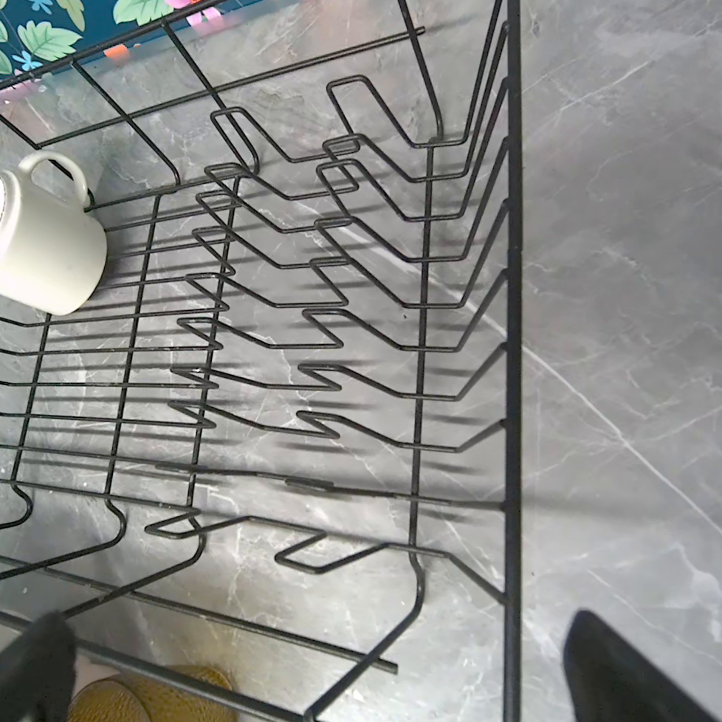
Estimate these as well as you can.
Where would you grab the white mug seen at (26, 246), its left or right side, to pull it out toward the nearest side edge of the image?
Left.

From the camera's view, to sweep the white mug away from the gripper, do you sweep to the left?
Yes.

